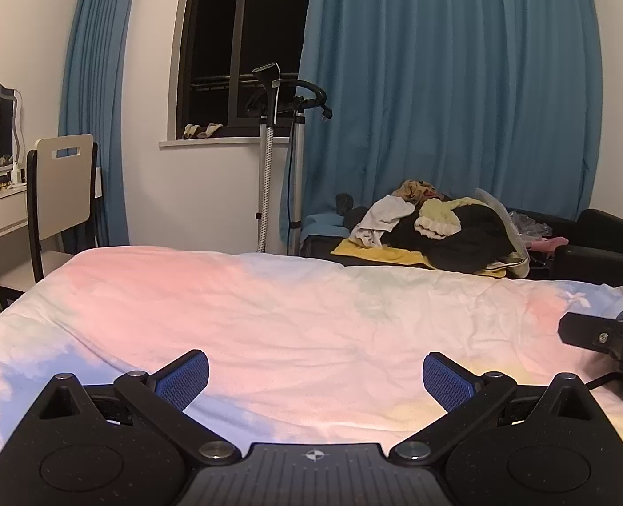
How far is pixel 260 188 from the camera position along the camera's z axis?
1314 mm

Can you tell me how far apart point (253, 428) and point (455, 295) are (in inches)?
15.67

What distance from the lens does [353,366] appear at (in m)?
0.37

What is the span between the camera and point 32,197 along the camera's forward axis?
765 millimetres

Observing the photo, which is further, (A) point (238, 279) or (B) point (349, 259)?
(B) point (349, 259)

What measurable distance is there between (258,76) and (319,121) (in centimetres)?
39.1

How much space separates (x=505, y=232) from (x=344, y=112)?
0.86 m

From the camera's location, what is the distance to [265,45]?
146.3cm

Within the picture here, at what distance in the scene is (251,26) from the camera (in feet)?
4.69

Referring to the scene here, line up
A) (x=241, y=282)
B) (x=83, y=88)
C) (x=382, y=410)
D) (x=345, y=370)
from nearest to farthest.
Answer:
(x=382, y=410)
(x=345, y=370)
(x=241, y=282)
(x=83, y=88)

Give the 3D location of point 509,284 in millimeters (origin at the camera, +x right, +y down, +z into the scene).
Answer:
(391, 58, 578)

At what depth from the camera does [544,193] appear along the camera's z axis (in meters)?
1.46

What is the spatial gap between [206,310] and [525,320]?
1.648 feet

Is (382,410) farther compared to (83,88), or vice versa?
(83,88)

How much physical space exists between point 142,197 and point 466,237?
157.1cm

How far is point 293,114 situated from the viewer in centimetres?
119.7

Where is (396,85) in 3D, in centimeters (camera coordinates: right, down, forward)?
(38.3, -77.2, 136.7)

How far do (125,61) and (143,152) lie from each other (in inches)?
21.32

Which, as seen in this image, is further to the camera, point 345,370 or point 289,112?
point 289,112

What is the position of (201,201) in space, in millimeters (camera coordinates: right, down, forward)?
(-561, -269, 1639)

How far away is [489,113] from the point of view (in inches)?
53.41

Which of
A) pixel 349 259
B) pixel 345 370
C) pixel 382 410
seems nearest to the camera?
pixel 382 410

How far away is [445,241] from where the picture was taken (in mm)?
1092
